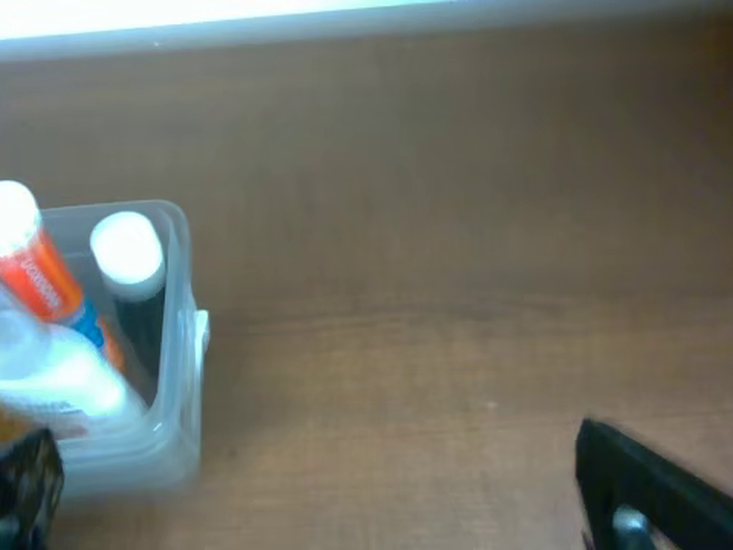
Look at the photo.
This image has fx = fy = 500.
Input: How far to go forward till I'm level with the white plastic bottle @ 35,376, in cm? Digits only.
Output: 9.7
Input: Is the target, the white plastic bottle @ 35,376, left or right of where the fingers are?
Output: left
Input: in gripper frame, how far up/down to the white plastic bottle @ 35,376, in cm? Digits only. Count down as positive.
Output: 5.4
